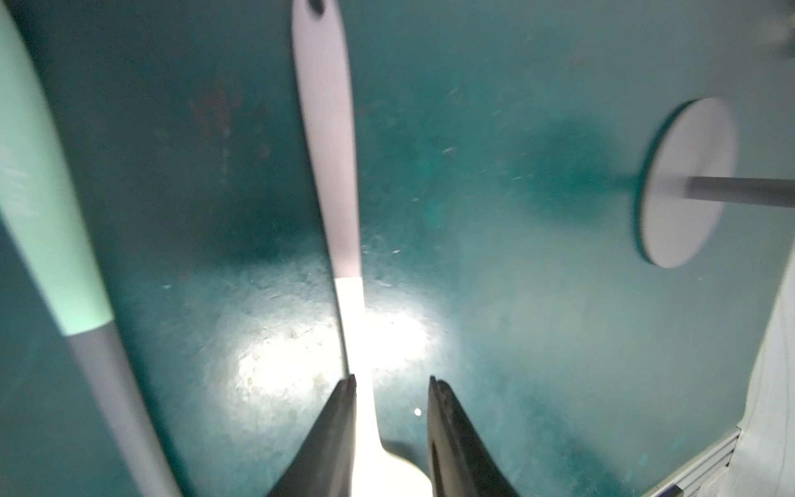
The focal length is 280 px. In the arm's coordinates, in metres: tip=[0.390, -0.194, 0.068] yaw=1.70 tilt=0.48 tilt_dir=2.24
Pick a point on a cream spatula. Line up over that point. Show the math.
Cream spatula: at (326, 150)
Going straight down, the gripper lands at: (349, 320)
Error right in the image ≈ -0.008 m
Error up in the image ≈ 0.080 m
Image right, in the arm's axes = (cos(yaw), sin(yaw)) = (cos(1.70), sin(1.70)) = (-0.129, 0.992)
Image up, in the arm's axes = (-sin(yaw), cos(yaw)) = (-0.992, -0.129)
Move = error right * image right + error up * image up = -0.008 * (-0.129, 0.992) + 0.080 * (-0.992, -0.129) = (-0.078, -0.018) m
New position = tip + move = (0.390, -0.194) + (-0.078, -0.018) = (0.312, -0.212) m
Distance to move = sqrt((-0.078)^2 + (-0.018)^2) = 0.080 m
Lined up before the move (within 0.02 m)? 0.080 >= 0.02, so no
